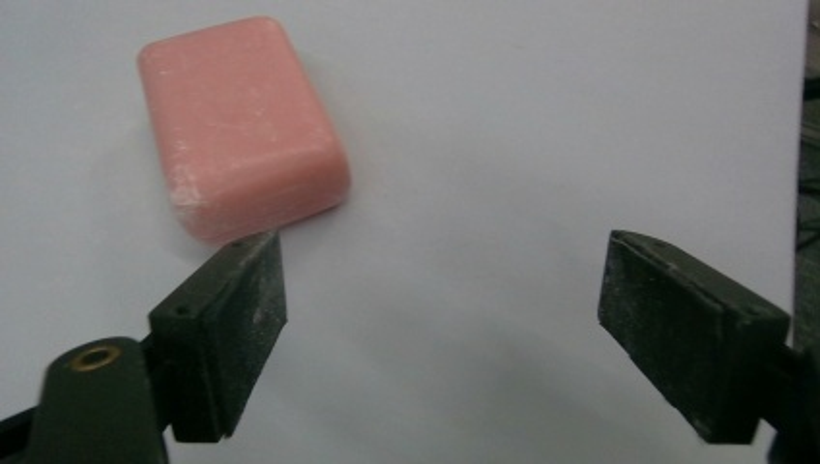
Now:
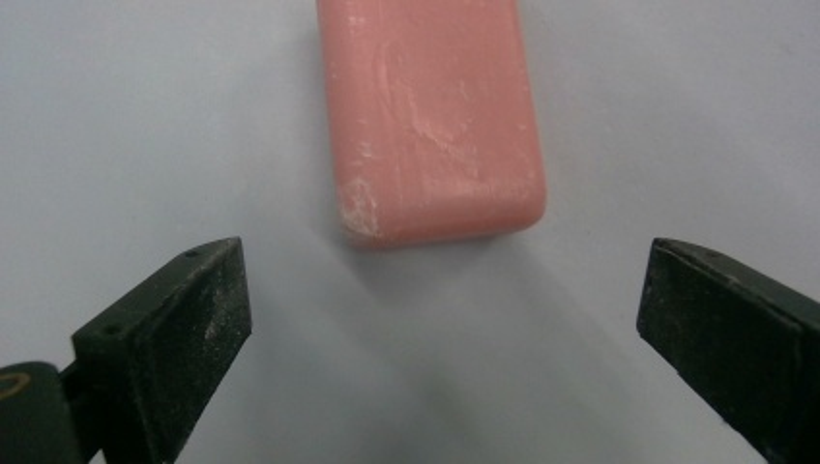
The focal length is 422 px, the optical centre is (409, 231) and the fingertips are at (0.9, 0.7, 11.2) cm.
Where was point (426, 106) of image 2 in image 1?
[225, 108]
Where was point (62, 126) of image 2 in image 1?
out of view
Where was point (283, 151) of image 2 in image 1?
[139, 202]
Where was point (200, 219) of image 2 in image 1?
[63, 272]
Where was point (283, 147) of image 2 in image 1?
[139, 199]
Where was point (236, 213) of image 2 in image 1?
[99, 258]
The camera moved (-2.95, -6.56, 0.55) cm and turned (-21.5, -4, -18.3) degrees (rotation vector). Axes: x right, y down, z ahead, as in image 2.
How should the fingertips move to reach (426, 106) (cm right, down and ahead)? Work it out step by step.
Match in image 1: (225, 108)
Lens distortion: small
With the camera's turn undone = (225, 108) rotated by (21.5, 4, 18.3) degrees = (306, -150)
Shift in y = -150 - 106 = -256 px
Pixels from centre = -150 - 231 = -381 px
Depth = (focal length * move down - pixels from centre * move ahead) / shift = (422 * (-6.56) - (-381) * 0.55) / (-256) = (-2768.32 - (-209.55)) / (-256) = -2558.77 / (-256) = 10.0 cm
Right of the camera = (x - centre x) * depth / focal length = (426 - 409) * 10.0 / 422 = 0.4 cm
Down from the camera = (y - centre y) * depth / focal length = (106 - 231) * 10.0 / 422 = -3.0 cm
From the fingertips = (right, down, depth) - fingertips = (0.4, -3.0, 10.0) - (0.9, 0.7, 11.2) = (-0.5, -3.7, -1.2) cm
Between the fingers? no
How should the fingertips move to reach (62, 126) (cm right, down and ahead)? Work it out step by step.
Match in image 1: out of view, so can't triangulate
Depth ≈ 12.3 cm
Right of the camera = (x - centre x) * depth / focal length = (62 - 409) * 12.3 / 422 = -10.1 cm
Down from the camera = (y - centre y) * depth / focal length = (126 - 231) * 12.3 / 422 = -3.1 cm
From the fingertips = (right, down, depth) - fingertips = (-10.1, -3.1, 12.3) - (0.9, 0.7, 11.2) = (-11.0, -3.8, 1.1) cm
Between the fingers? no
